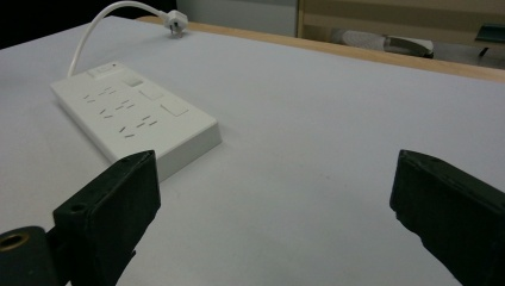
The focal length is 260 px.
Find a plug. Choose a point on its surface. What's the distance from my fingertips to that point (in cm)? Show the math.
Where the fingertips would meet: at (272, 157), depth ≈ 11.2 cm
Plug: at (174, 19), depth ≈ 45.7 cm
Forward = object depth − fingertip depth = 45.7 − 11.2 = 34.5 cm
Right of the fingertips ≈ -14.6 cm
Down from the fingertips ≈ -22.5 cm
Total distance = √(forward² + right² + down²) = √(34.5² + (-14.6)² + (-22.5)²) = 43.7 cm
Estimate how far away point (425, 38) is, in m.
1.21
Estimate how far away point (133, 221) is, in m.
0.07
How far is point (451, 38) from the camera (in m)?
1.16
